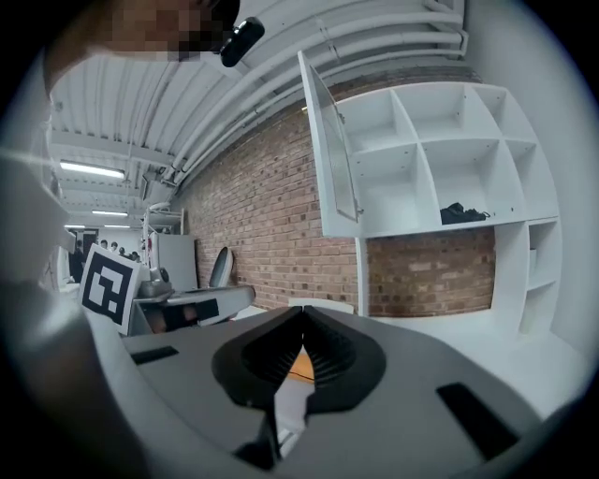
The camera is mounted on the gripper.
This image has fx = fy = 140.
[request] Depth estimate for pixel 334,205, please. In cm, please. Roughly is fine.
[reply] 26
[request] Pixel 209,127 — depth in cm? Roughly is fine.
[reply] 118
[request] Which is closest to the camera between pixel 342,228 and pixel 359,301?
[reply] pixel 342,228
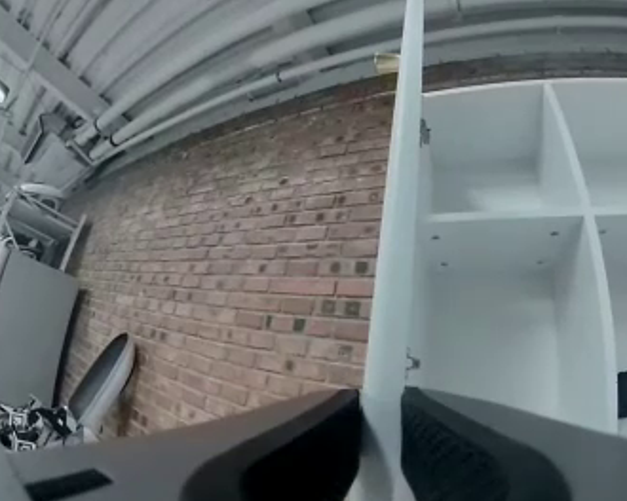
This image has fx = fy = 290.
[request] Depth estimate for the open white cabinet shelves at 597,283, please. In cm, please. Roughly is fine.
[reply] 25
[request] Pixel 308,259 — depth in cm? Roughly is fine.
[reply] 91
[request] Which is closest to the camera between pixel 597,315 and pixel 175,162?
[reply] pixel 597,315
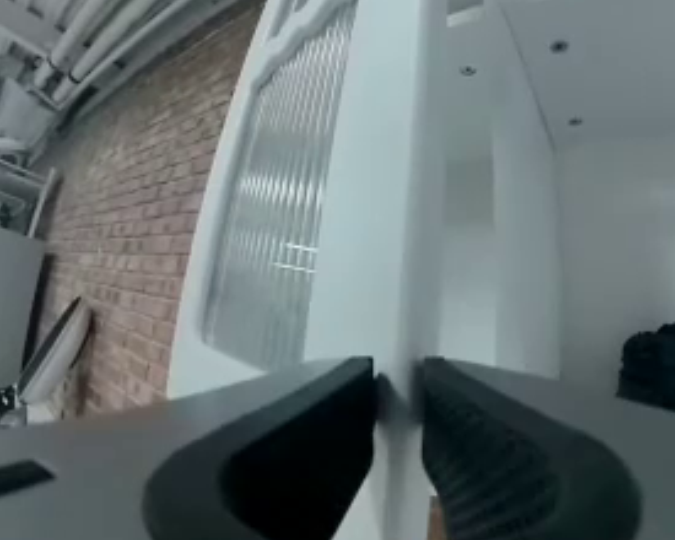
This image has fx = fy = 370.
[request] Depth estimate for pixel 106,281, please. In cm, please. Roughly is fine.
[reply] 131
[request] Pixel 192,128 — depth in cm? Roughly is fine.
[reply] 115
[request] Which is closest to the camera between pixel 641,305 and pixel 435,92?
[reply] pixel 435,92
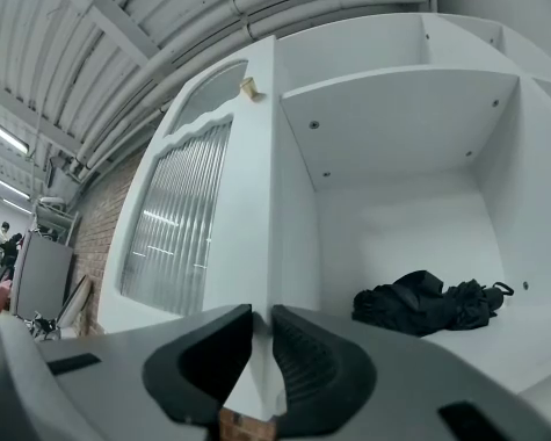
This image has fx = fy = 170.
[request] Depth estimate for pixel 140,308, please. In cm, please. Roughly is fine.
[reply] 15
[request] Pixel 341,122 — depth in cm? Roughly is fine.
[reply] 23
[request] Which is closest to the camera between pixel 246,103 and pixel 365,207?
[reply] pixel 246,103
